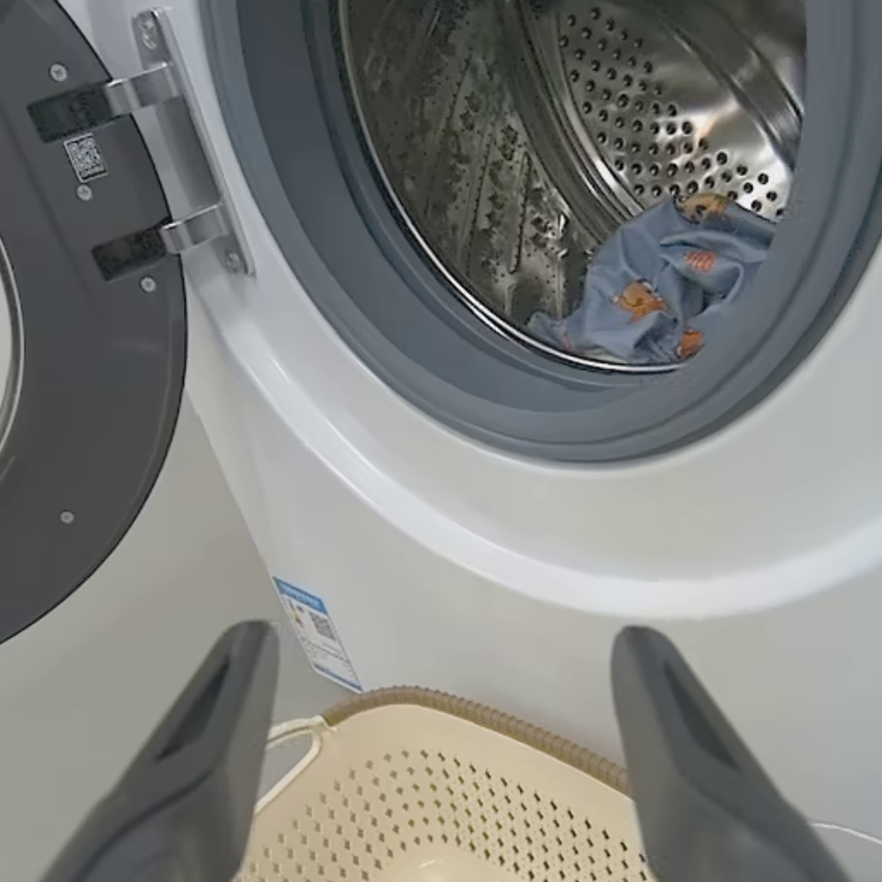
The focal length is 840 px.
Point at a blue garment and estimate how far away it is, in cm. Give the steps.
Location: (674, 264)
Edges: (593, 355), (737, 207)
Apparent size = √((737 - 593)² + (355 - 207)²) = 206 px
Physical size ≈ 10.3 cm
Depth = focal length · physical size / apparent size = 840 · 10.3 / 206 = 42.0 cm
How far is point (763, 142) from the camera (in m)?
0.56
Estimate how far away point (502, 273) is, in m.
0.53
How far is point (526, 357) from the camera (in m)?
0.46
